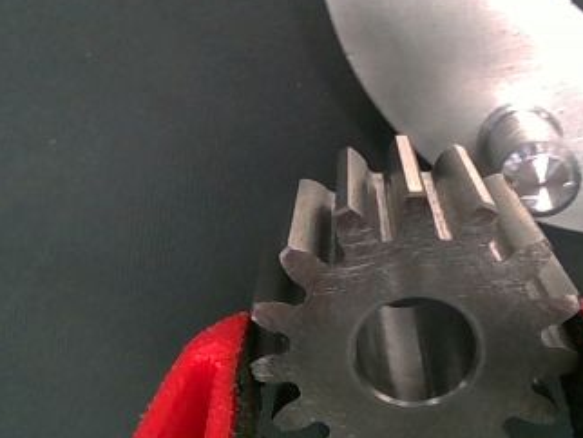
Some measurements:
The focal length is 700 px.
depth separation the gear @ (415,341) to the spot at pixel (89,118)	2.6 inches.
